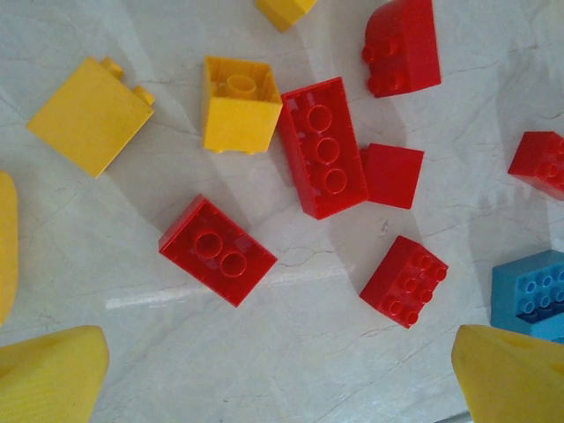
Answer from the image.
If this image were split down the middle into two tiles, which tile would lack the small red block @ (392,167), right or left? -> left
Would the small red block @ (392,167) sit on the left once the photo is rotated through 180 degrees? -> yes
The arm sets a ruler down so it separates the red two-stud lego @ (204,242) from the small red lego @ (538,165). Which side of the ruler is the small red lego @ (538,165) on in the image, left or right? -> right
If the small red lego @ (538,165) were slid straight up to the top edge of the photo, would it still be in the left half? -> no
